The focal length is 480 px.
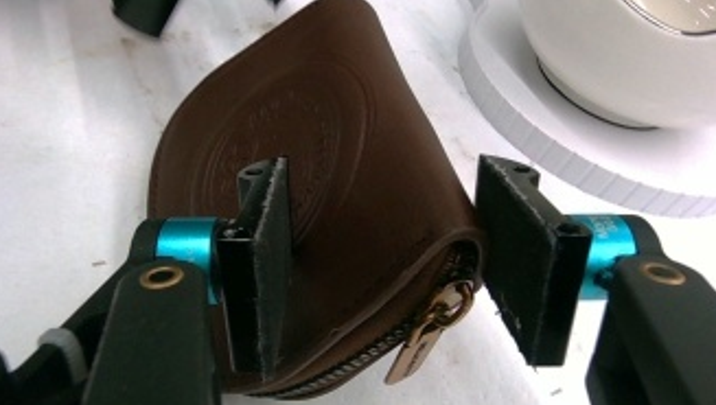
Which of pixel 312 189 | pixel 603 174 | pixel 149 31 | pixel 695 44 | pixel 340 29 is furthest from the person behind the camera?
pixel 603 174

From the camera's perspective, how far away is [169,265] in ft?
0.232

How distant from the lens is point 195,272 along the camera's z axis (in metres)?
0.070

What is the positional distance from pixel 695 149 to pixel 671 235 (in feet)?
0.174

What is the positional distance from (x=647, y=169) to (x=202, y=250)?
209 mm

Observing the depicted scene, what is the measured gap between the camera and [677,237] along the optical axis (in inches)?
8.27

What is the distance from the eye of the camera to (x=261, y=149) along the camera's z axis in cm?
12.2

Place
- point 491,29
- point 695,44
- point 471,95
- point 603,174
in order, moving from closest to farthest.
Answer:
1. point 695,44
2. point 603,174
3. point 471,95
4. point 491,29

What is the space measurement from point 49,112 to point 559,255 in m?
0.187

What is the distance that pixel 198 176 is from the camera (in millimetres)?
142

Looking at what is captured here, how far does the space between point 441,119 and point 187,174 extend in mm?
126

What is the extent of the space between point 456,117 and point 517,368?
123 millimetres

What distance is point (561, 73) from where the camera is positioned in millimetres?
220

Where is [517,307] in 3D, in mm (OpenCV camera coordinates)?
(29, 19, 87)

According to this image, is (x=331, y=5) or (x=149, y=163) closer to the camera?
(x=331, y=5)

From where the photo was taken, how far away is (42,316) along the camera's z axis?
13.1 centimetres

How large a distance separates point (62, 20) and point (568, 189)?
0.241 meters

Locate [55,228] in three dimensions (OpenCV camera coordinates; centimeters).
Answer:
(-9.7, 0.8, 14.9)

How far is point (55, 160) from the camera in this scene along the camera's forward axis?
0.545 ft

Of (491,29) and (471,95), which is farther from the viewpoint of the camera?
(491,29)

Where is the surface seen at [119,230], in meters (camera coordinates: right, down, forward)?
(-0.079, 0.009, 0.154)

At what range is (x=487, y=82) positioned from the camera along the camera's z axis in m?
0.236

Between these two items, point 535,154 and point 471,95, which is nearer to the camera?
point 535,154
